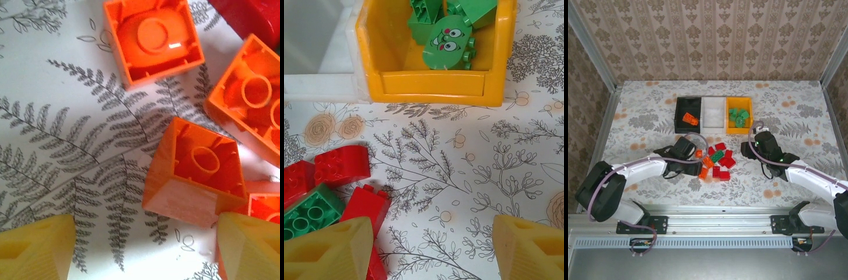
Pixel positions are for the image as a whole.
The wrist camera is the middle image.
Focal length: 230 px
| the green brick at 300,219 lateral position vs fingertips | 4.5 inches to the left |
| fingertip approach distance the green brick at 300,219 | 3.1 inches |
